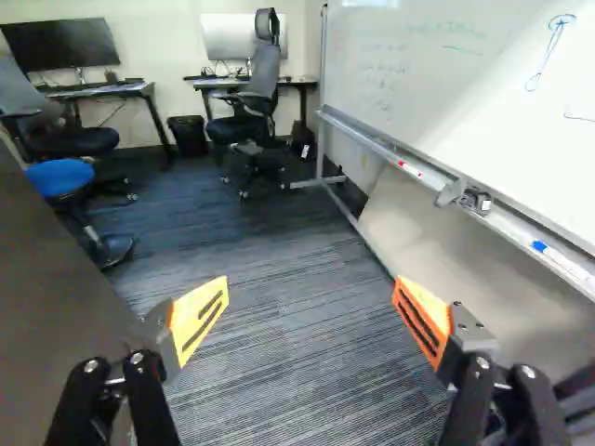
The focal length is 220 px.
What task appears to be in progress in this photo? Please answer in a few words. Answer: Unclear; the gripper holds nothing.
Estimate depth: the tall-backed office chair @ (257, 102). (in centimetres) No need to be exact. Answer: 166 cm
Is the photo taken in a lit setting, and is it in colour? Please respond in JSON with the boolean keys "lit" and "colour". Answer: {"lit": true, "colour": true}
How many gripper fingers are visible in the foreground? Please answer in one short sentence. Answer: Two gripper fingers are visible.
